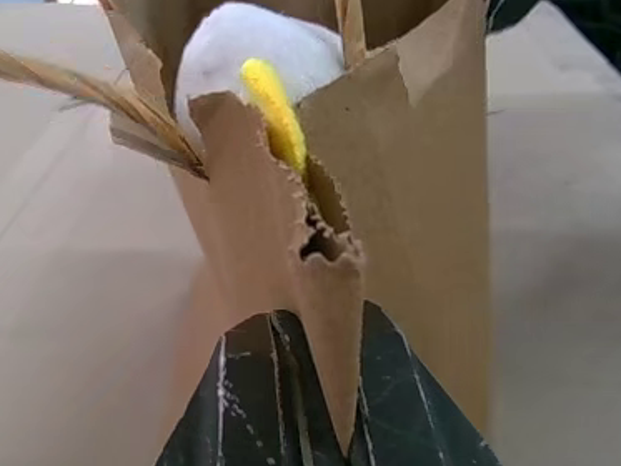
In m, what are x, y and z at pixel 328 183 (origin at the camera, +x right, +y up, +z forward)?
(0.002, 0.006, 0.078)

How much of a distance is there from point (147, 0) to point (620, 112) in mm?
373

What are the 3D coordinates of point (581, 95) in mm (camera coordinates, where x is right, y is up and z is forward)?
(188, 95, 485)

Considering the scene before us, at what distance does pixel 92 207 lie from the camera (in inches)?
13.26

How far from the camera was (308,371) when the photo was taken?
0.068 metres

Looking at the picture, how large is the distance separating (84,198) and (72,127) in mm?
96

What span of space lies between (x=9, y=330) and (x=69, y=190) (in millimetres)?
117

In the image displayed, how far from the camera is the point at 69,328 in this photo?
0.256 meters

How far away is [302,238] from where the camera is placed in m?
0.070

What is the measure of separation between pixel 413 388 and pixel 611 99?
0.475 m

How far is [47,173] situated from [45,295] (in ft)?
0.390

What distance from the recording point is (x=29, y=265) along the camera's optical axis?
0.292m

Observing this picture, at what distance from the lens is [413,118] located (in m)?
0.122

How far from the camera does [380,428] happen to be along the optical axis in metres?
0.061

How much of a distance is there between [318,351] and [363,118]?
51 mm

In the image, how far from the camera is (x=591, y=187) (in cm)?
36.7

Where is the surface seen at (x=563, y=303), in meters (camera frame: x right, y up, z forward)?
(0.102, -0.029, 0.275)

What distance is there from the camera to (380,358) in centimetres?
6.9
